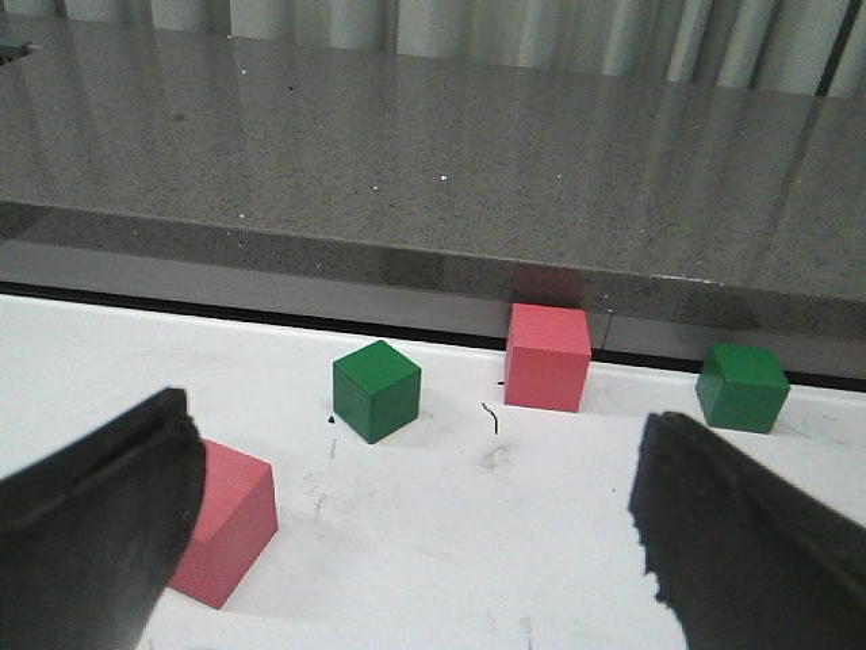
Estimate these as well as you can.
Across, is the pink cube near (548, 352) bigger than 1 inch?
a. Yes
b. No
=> a
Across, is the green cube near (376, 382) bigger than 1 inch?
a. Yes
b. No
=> a
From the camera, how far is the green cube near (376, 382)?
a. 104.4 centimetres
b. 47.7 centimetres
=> b
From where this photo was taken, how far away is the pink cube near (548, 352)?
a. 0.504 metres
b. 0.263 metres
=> a
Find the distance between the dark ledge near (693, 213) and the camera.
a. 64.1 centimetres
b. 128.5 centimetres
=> a
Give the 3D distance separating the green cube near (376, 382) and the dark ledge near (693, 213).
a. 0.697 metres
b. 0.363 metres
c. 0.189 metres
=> b
